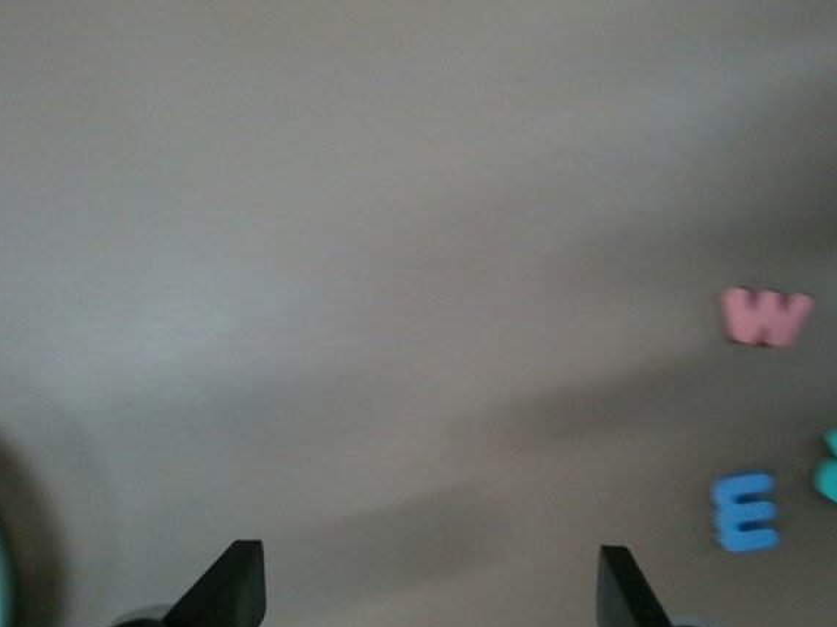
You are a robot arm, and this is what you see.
The lateral correction needed for the blue letter near [742, 516] is to the right.
Along the tool axis, the blue letter near [742, 516] sits beyond the tool tip by 100 mm.
